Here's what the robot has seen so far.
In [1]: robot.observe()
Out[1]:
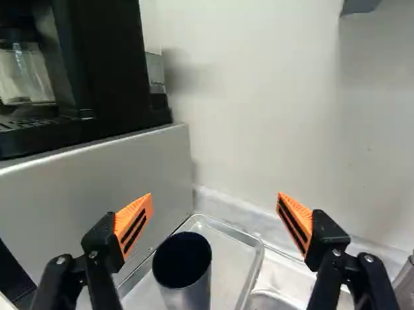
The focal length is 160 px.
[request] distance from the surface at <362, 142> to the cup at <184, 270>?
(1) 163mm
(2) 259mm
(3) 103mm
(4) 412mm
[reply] (4)
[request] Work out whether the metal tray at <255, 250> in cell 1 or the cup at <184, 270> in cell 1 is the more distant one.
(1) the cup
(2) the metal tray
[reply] (2)
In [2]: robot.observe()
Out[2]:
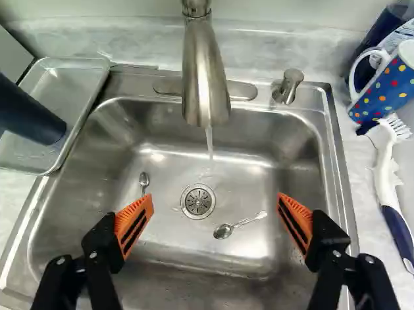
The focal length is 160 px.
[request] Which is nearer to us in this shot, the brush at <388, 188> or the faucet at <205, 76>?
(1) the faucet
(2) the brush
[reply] (1)
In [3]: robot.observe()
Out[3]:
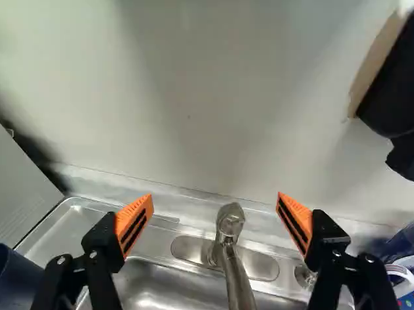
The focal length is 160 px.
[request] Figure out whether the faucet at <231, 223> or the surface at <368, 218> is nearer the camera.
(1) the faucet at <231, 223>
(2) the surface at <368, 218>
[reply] (1)
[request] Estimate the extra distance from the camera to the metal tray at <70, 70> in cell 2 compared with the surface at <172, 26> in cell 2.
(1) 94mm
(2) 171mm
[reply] (1)
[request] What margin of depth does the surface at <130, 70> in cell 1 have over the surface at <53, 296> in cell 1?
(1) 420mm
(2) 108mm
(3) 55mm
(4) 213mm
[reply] (4)
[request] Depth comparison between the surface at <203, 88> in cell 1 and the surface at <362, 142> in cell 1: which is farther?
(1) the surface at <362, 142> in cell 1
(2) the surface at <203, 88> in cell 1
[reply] (2)
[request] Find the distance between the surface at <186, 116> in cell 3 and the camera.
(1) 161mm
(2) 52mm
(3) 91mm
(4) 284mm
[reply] (4)
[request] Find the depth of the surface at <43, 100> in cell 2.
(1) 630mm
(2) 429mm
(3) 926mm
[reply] (2)
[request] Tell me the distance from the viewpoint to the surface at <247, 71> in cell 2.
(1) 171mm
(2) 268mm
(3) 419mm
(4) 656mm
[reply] (3)
